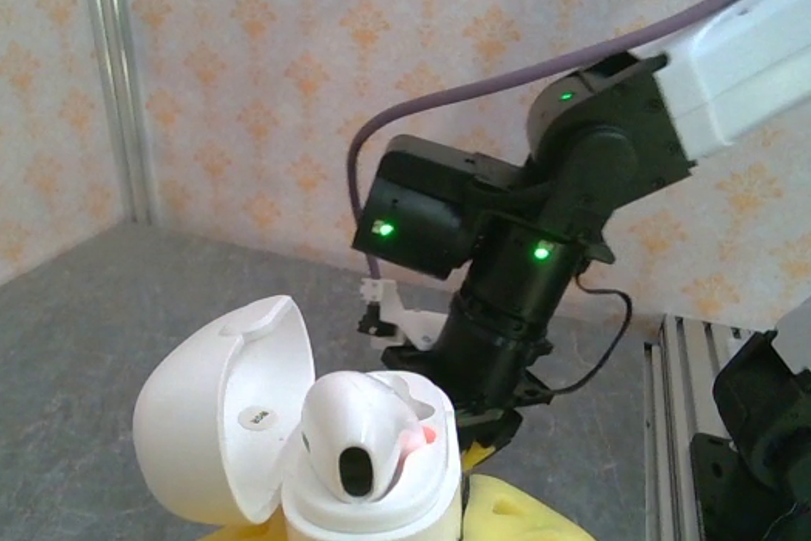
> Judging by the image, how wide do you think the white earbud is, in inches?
0.5 inches
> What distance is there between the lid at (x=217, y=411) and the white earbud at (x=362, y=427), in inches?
Approximately 0.6 inches.
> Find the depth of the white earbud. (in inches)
2.5 inches or so.
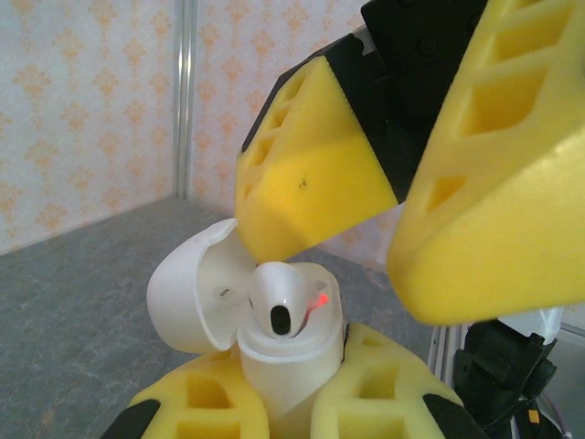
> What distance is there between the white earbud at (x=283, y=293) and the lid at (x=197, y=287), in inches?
Approximately 0.6 inches.
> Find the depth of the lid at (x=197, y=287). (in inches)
2.6 inches or so.
